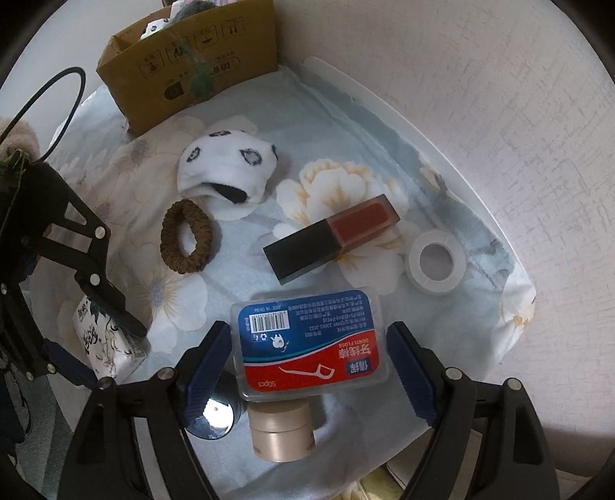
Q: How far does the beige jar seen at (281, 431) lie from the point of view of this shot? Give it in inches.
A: 3.6
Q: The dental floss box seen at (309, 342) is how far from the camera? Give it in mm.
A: 104
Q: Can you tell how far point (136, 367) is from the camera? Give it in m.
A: 0.121
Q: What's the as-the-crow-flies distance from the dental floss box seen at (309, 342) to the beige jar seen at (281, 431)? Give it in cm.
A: 4.9
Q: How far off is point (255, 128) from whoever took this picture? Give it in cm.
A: 17.6
